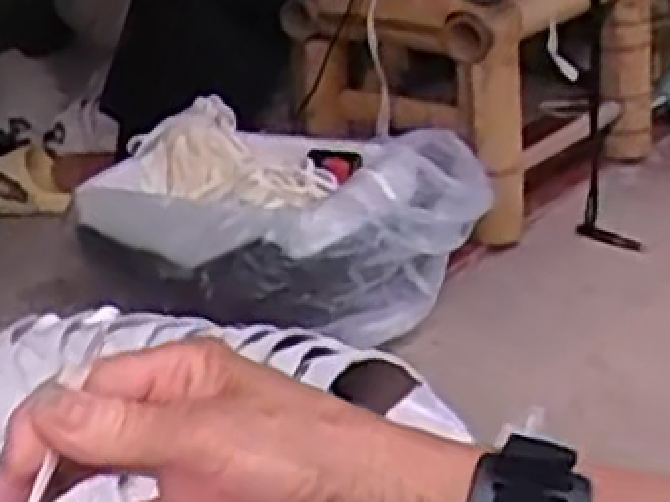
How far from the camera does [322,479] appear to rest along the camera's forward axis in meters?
0.379

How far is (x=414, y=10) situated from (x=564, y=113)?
0.382 meters

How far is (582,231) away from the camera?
166.0cm

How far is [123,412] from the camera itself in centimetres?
39.3

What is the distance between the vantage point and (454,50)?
1497 millimetres

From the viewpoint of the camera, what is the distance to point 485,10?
146.8 centimetres

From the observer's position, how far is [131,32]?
1696 mm

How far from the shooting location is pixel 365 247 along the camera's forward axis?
1273 millimetres

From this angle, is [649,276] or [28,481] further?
[649,276]

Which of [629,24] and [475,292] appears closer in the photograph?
[475,292]

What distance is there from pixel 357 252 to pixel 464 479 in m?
0.885

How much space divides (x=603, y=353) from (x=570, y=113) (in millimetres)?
470

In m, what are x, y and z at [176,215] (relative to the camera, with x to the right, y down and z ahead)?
(-0.176, -0.039, 1.350)

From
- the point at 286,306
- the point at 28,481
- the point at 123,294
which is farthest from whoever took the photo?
the point at 123,294

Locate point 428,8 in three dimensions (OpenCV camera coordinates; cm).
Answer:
(11.4, -29.4, 148.0)

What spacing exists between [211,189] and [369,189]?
0.810 ft

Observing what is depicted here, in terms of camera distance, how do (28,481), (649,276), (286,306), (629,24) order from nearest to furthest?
(28,481) < (286,306) < (649,276) < (629,24)

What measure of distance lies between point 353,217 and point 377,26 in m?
0.368

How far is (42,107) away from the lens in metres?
1.968

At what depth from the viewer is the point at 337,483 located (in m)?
0.378

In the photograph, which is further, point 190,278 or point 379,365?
point 190,278

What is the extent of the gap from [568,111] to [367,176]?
1.730 feet

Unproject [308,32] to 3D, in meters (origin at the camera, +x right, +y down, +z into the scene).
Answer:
(-0.035, -0.286, 1.587)
